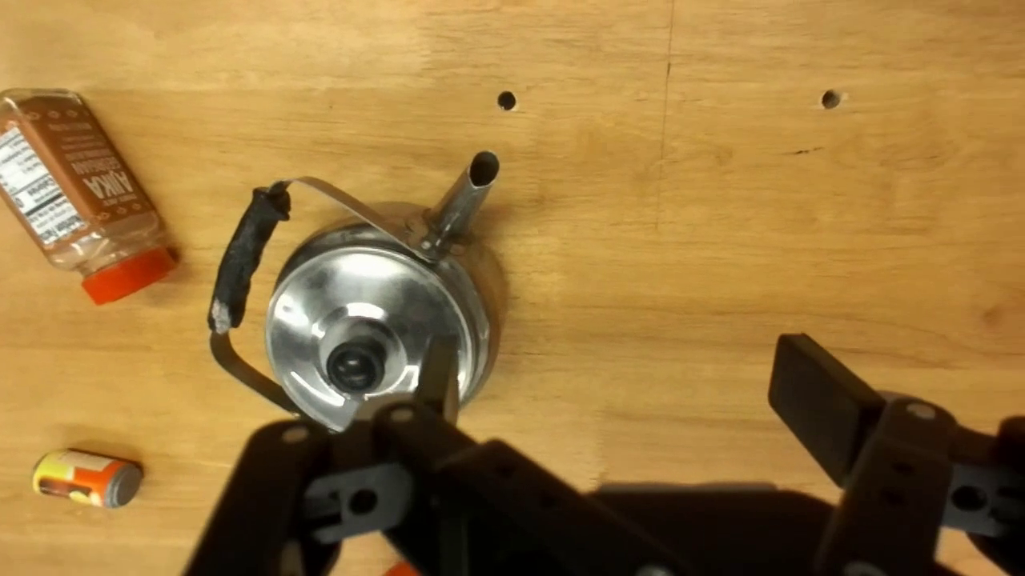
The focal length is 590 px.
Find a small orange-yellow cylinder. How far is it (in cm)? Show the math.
Pixel: (86, 478)
Edge pixels: (83, 503), (92, 453)
Apparent size = √((92 - 83)² + (503 - 453)²) = 51 px
Actual size ≈ 3.0 cm
Distance from the camera = focal length · actual size / apparent size = 590 · 3.0 / 51 = 34.7 cm
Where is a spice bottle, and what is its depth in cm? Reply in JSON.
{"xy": [80, 176], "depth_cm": 28.3}
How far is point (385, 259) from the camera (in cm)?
23.6
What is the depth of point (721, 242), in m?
0.304
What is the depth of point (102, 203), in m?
0.288
